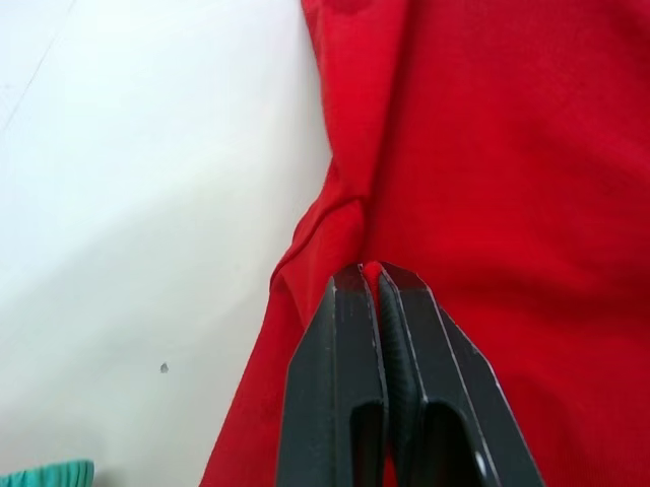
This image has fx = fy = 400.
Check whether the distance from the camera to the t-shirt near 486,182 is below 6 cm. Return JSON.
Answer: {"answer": false}
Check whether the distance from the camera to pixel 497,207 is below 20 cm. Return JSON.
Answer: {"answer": true}
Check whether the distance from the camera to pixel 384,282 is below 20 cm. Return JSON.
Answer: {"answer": true}
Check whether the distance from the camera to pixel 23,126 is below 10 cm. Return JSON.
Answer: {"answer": false}
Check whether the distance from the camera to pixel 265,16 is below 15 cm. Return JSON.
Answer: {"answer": false}
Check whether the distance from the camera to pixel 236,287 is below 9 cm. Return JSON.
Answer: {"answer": false}
